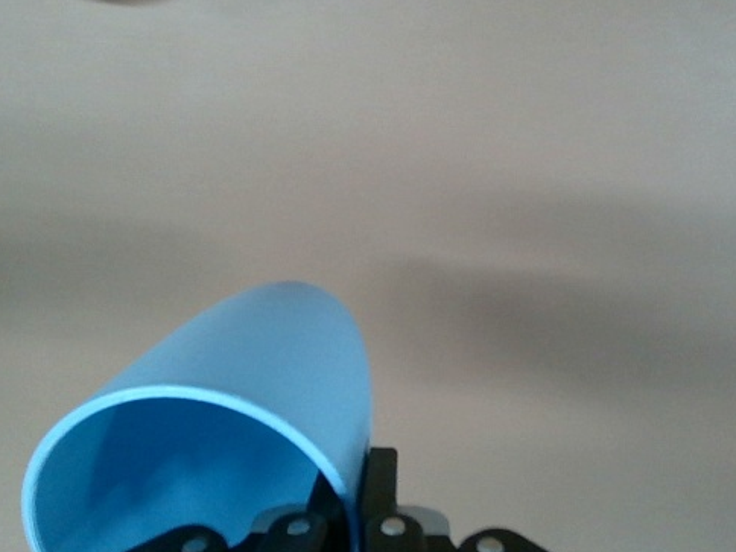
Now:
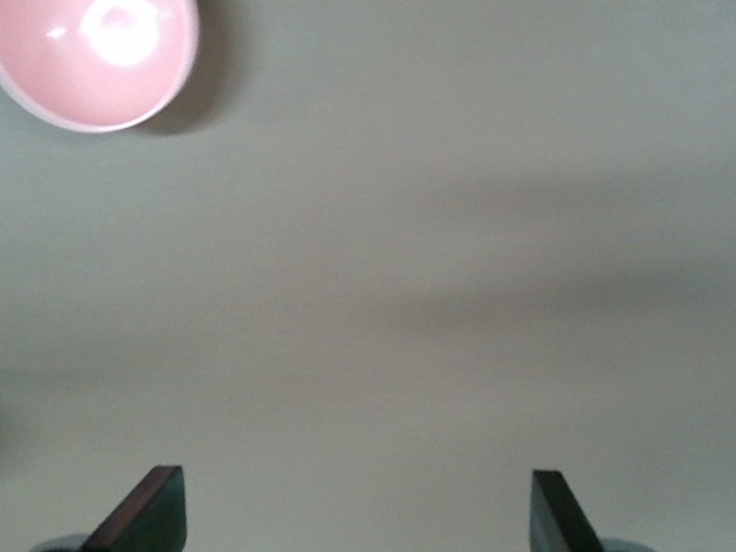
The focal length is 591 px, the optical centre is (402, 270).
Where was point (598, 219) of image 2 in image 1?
[577, 218]
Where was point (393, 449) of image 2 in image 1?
hidden
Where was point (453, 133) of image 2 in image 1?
[434, 78]
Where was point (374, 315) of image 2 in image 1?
[301, 267]
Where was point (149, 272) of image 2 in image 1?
[55, 159]
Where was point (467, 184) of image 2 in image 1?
[437, 142]
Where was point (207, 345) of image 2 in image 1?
[106, 258]
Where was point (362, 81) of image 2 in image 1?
out of view
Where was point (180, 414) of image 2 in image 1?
[63, 327]
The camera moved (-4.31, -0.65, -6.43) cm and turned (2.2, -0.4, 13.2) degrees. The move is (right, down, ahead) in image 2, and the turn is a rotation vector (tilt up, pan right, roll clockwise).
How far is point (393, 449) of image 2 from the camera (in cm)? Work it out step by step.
Match in image 1: hidden, so can't triangulate
Depth ≈ 51.6 cm
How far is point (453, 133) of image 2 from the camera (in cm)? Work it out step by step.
Match in image 1: (434, 78)
Lens distortion: small
Corrected for the turn = (434, 78) rotated by (-2.2, 0.4, -13.2) degrees = (396, 100)
Parallax in x = 396 − 453 = -57 px
Pixels from centre = 396 − 402 = -6 px
Depth = (focal length × move right − pixels from centre × move ahead) ÷ parallax = (591 × (-4.31) − (-6) × (-6.43)) ÷ (-57) = (-2547.21 − 38.58) ÷ (-57) = -2585.79 ÷ (-57) = 45.4 cm
